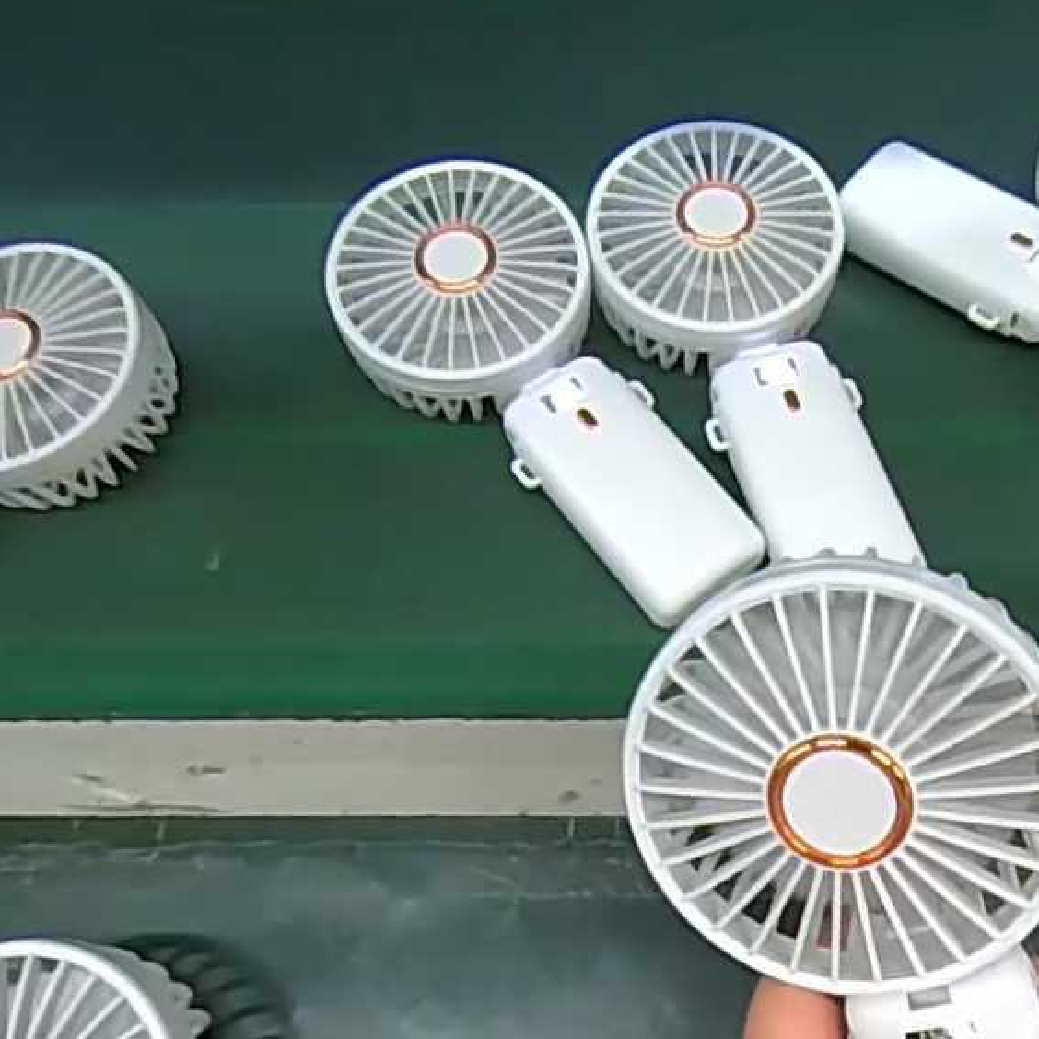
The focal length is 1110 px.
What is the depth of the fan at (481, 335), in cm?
38.0
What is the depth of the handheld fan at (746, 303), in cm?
38.5
